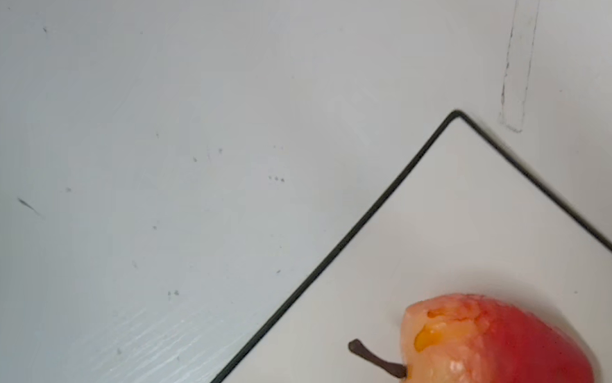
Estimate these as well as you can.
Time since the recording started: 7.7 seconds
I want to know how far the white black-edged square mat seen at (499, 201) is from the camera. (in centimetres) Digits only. 18.7
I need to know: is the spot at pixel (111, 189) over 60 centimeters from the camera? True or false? false
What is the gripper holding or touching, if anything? Nothing that can be seen; no gripper is in view
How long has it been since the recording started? 7.7 seconds
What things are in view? A red and yellow apple with a brown stem sits on a white mat with a black edge, on a pale surface.
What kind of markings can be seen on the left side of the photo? Small dark specks and scuffs
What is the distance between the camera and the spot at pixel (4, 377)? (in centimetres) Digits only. 22.8
